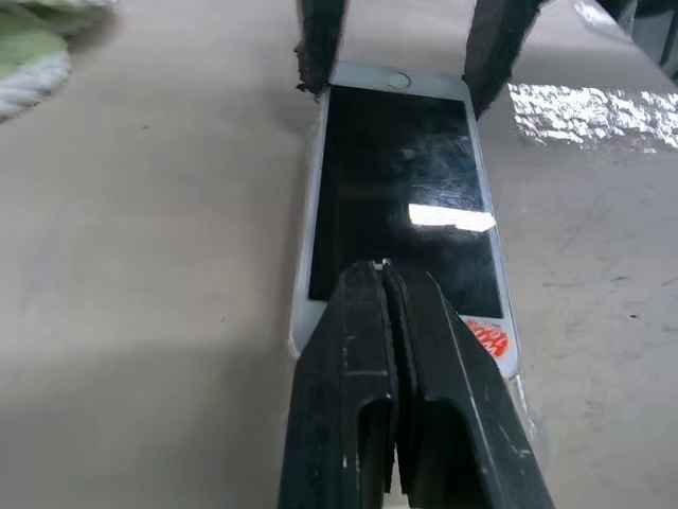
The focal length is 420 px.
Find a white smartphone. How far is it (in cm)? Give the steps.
Location: (398, 190)
Opposite edges: (306, 205), (496, 229)
Apparent size = sqrt((496 - 306)^2 + (229 - 205)^2) = 192 px
True size ≈ 5.5 cm
Depth = focal length * true size / apparent size = 420 * 5.5 / 192 = 12.0 cm
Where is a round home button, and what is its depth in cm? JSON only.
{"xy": [398, 80], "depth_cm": 15.3}
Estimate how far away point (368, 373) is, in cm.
6.0
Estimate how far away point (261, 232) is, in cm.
13.2
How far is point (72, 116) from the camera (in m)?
0.160
